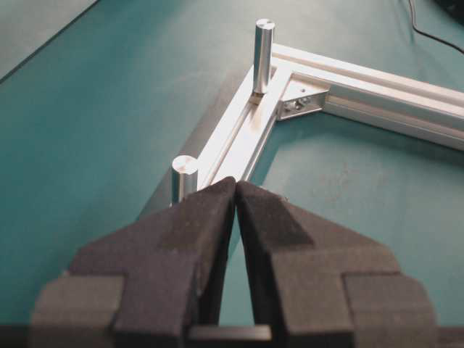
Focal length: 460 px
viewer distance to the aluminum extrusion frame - 37 centimetres
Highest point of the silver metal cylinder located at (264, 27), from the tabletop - 8 centimetres
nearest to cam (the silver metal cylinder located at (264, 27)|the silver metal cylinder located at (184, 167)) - the silver metal cylinder located at (184, 167)
